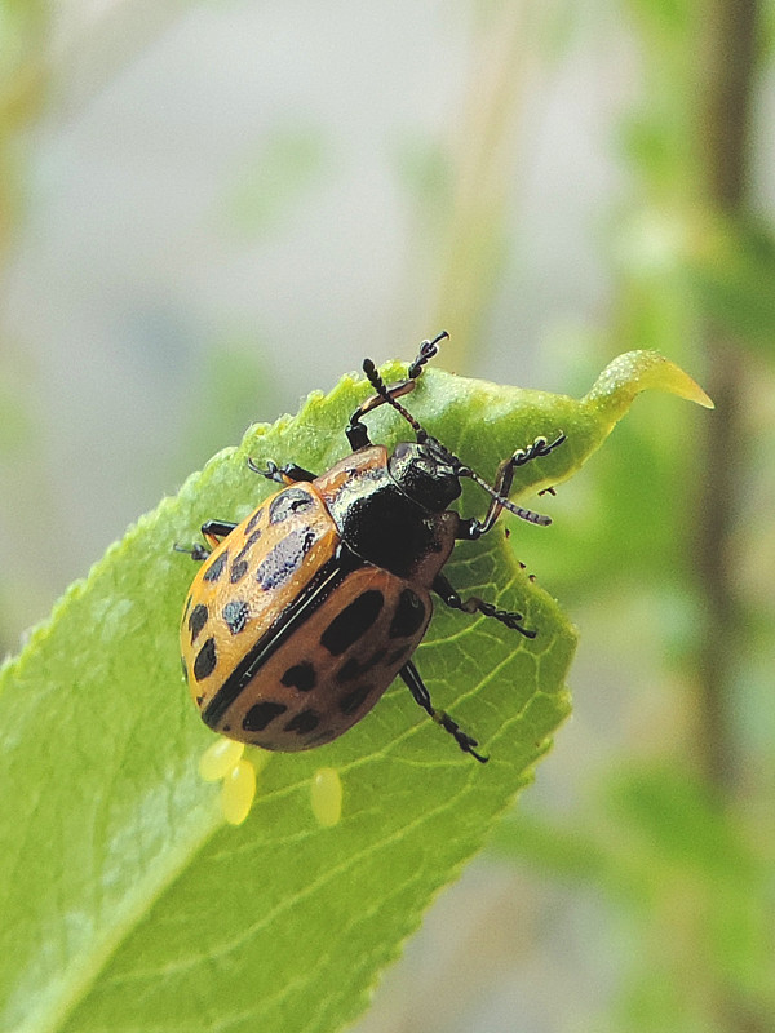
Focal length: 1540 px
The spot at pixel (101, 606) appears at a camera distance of three centimetres.
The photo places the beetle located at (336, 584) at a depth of four centimetres.
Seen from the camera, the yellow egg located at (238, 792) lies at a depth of three centimetres.
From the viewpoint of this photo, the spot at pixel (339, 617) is four centimetres away.
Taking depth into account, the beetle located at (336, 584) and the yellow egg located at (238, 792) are one centimetre apart.
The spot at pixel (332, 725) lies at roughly three centimetres from the camera.
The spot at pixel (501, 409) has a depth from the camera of three centimetres.
